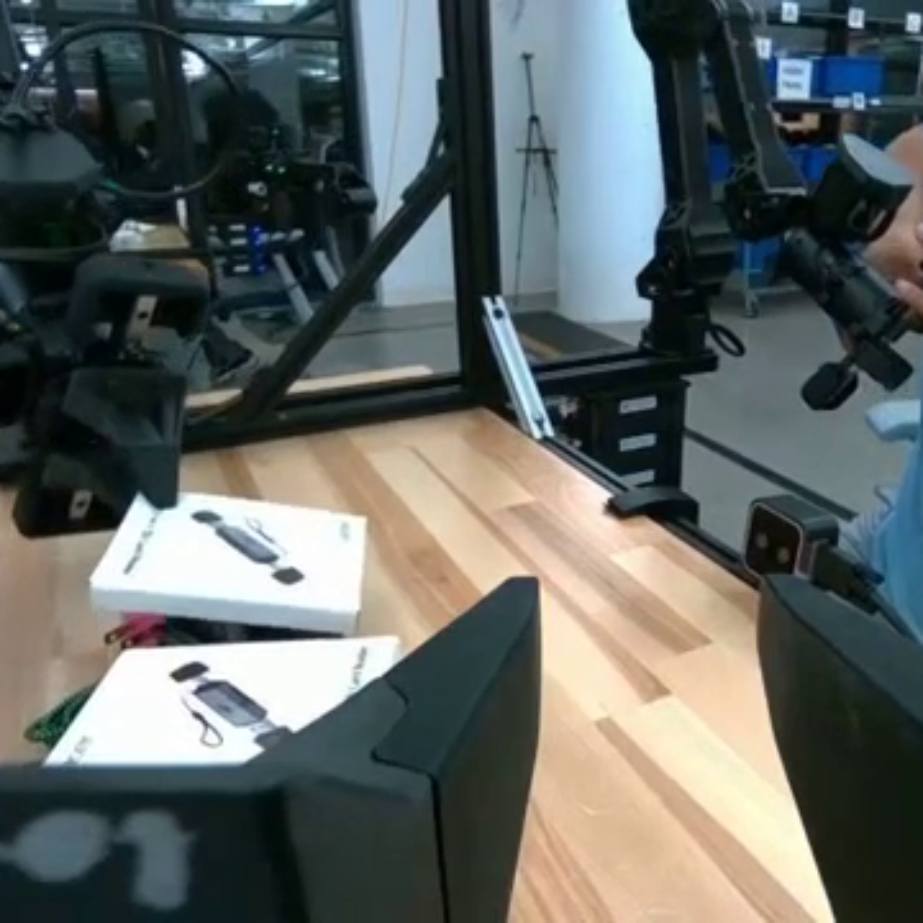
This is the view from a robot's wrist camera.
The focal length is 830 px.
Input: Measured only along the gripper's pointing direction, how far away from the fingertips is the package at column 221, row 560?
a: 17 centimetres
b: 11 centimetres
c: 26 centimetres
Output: c
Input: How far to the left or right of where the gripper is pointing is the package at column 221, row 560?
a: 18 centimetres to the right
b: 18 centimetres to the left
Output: b
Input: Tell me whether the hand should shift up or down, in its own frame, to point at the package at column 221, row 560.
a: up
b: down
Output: b
